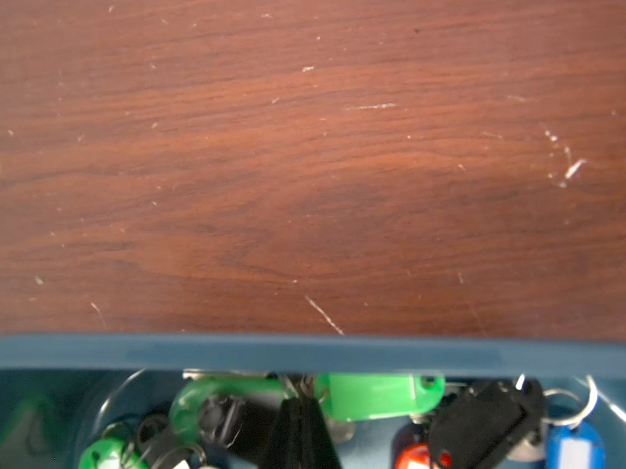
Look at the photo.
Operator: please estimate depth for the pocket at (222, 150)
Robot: There isn't a pocket in this view.
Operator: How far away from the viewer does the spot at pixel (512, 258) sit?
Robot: 4.6 inches.
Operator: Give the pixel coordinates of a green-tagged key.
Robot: (376, 396)
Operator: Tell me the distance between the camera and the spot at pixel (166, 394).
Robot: 3.9 inches.
